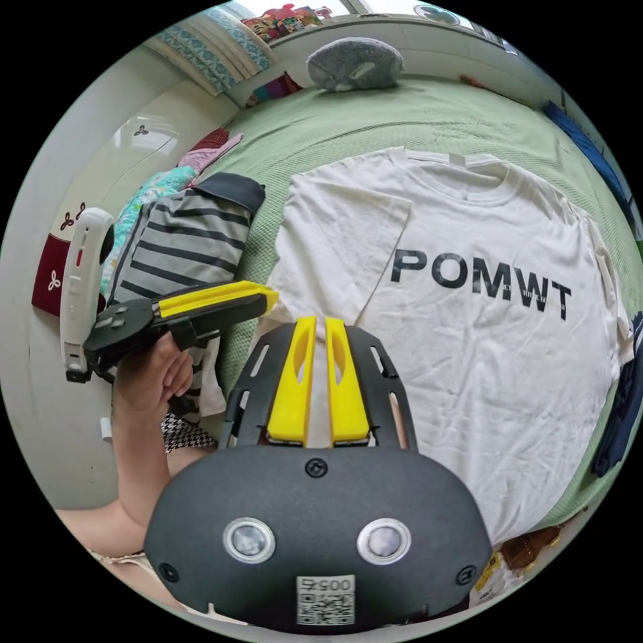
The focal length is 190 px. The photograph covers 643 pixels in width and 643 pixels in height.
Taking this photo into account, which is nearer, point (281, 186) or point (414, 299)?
point (414, 299)

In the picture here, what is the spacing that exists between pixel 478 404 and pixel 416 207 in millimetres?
288

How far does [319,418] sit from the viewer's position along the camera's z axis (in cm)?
24.0

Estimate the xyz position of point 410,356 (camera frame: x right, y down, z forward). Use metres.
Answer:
(0.106, 0.038, 0.212)

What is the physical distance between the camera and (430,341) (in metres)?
0.204

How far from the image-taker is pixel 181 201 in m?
0.257

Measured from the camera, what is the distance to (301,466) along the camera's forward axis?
4.5 cm

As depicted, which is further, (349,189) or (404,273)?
(349,189)

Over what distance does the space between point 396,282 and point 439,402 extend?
0.161 m

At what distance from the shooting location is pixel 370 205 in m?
0.261

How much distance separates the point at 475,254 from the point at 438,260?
56 mm

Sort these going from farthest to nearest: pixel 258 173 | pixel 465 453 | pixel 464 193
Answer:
pixel 258 173 → pixel 464 193 → pixel 465 453

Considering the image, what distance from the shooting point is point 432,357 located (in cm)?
20.0

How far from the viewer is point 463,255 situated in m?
0.199

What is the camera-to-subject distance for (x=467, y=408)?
0.167m

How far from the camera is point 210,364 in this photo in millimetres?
281

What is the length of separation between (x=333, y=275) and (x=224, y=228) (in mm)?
196

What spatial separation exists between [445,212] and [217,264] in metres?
0.360

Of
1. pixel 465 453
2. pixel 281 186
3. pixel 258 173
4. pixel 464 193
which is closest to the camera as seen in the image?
pixel 465 453

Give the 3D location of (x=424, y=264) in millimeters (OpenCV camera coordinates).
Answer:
(136, -82, 221)

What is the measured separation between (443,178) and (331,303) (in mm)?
294

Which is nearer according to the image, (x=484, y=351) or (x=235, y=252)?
(x=484, y=351)

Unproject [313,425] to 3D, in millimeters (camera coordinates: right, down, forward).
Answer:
(-13, 139, 240)
